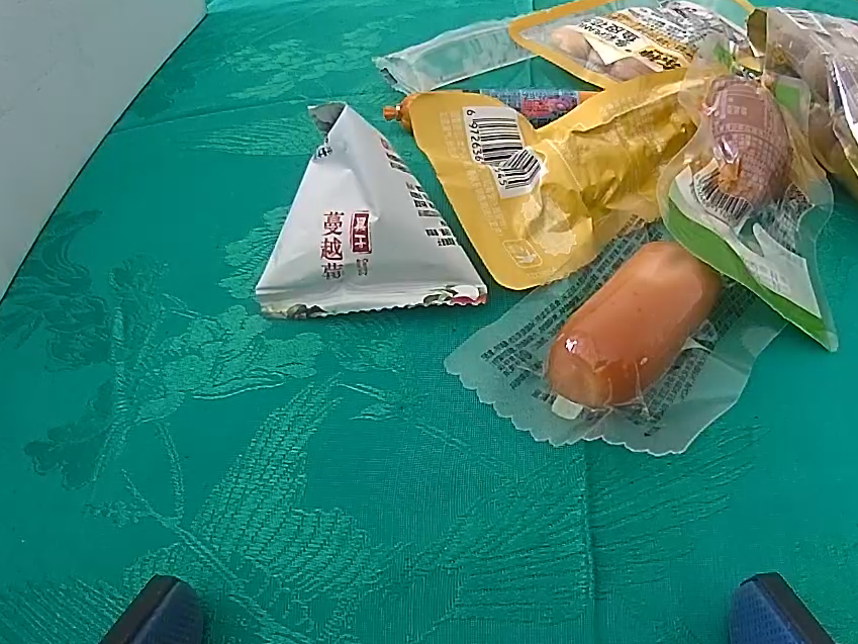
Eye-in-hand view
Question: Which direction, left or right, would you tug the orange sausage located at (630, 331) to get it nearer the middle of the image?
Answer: Left.

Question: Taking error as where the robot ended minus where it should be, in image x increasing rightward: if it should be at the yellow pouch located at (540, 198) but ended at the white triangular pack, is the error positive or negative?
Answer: Negative.

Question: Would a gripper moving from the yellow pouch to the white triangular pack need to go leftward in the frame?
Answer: Yes.

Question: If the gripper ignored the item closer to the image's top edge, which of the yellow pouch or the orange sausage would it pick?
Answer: The orange sausage.

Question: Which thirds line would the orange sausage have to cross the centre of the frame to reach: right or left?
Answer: Left.

